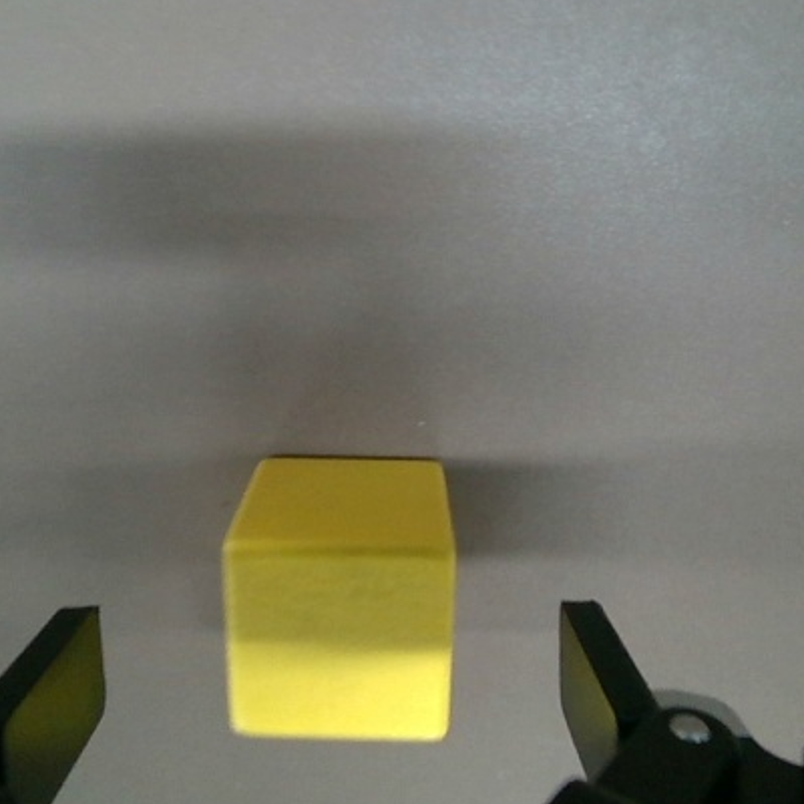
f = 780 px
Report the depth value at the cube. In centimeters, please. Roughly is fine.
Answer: 17
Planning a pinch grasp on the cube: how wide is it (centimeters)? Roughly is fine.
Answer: 5
